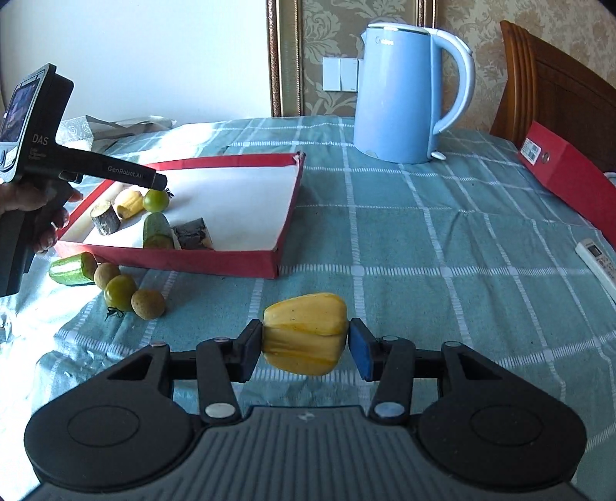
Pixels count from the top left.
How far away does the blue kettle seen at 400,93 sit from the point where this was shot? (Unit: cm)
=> It's roughly 37.3 cm from the lens.
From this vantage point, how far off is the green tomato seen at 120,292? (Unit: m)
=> The green tomato seen at 120,292 sits about 0.216 m away.
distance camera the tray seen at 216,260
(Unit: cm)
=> Roughly 24.7 cm from the viewpoint.
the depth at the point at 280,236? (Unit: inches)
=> It's roughly 9.8 in from the lens.
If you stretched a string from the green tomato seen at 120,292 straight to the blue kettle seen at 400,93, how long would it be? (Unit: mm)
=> Around 447 mm, point to point.
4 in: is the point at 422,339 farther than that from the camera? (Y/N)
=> Y
